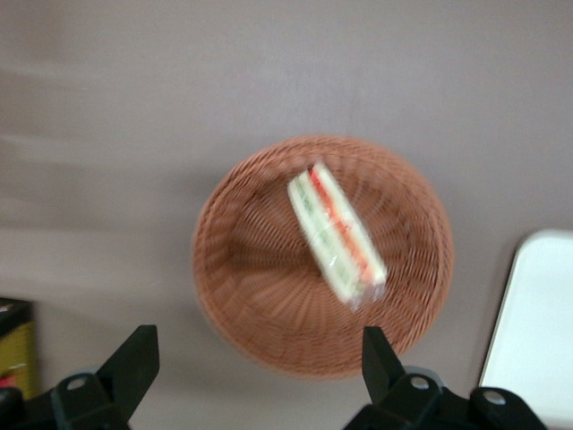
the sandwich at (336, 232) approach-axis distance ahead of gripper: 18cm
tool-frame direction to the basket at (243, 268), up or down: Down
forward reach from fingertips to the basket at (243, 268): 27cm
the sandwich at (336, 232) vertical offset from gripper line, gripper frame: Up by 1cm
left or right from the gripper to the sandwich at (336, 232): Right
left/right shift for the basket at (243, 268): Left by 4cm
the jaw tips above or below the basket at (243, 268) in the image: Below
